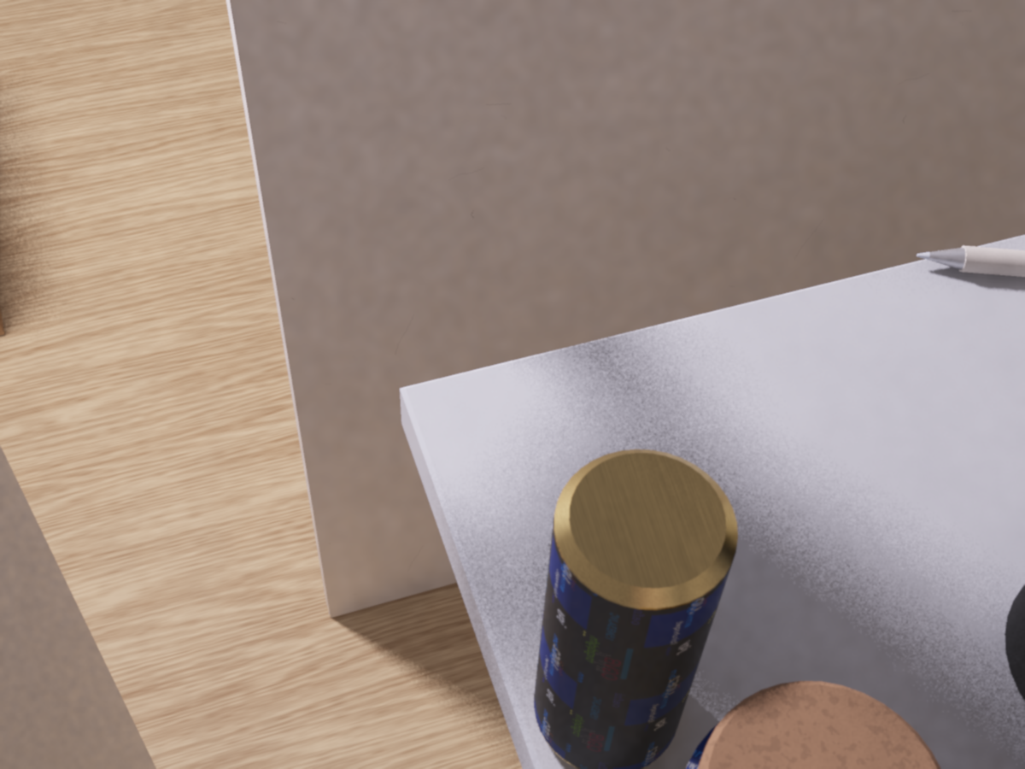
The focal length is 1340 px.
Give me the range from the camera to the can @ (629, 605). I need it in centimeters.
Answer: 37cm
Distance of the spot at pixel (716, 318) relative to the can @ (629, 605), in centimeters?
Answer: 26cm
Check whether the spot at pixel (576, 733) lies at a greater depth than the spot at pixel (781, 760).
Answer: yes
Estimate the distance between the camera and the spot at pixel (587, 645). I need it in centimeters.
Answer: 40cm
